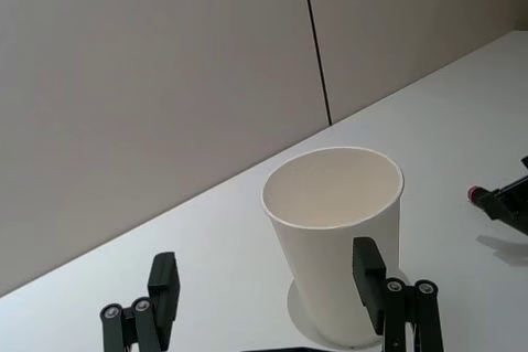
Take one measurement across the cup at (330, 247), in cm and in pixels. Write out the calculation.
True size ≈ 13.2 cm
Opposite edges: (328, 343), (333, 146)
Apparent size = √((333 − 328)² + (343 − 146)²) = 197 px
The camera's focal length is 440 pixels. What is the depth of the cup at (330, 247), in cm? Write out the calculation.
Distance from the camera = focal length × true size ÷ apparent size = 440 × 13.2 ÷ 197 = 29.5 cm
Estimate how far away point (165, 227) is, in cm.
45.7
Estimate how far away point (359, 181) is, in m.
0.30
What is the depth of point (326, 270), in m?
0.25
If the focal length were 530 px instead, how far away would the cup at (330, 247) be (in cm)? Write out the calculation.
Distance from the camera = focal length × true size ÷ apparent size = 530 × 13.2 ÷ 197 = 35.5 cm
